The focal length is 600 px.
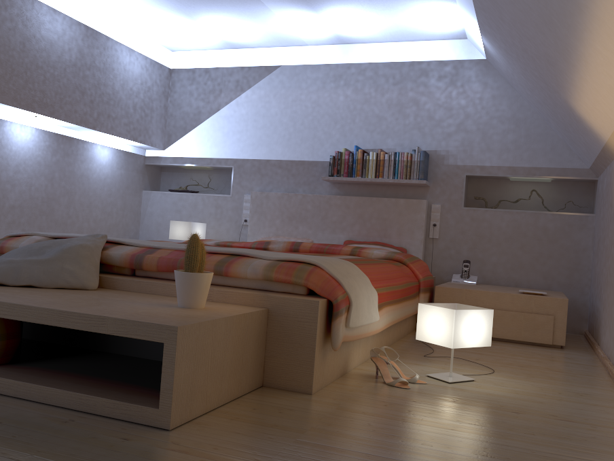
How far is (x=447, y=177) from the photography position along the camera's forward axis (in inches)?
202

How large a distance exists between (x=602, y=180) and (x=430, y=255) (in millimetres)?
1465

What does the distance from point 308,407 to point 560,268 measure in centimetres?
336

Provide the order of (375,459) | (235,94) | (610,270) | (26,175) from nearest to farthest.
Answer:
(375,459) < (610,270) < (26,175) < (235,94)

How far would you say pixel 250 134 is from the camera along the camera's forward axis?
19.0 ft

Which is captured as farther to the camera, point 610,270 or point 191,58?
point 191,58

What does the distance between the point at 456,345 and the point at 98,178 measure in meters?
4.04

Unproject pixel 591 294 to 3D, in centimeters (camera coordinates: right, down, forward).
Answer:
(216, 49, 454)

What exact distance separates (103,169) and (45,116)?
3.36ft

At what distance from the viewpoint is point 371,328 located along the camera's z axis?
110 inches

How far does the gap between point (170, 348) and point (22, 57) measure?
351 cm

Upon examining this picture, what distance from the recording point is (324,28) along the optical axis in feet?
16.8

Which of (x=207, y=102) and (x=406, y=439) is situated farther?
(x=207, y=102)

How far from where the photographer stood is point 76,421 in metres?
1.78

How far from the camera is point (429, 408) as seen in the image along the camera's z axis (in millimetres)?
2211

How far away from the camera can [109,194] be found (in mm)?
5722

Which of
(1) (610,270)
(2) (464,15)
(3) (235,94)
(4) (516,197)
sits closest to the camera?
(1) (610,270)

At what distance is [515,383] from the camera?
277 cm

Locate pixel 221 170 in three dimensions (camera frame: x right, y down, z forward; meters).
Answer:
(-0.89, -0.62, 6.24)

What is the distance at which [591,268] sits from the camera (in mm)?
4710

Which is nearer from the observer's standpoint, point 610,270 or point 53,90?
point 610,270

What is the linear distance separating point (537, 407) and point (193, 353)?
138 cm

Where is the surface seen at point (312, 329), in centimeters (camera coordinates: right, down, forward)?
(2, 38, 230)
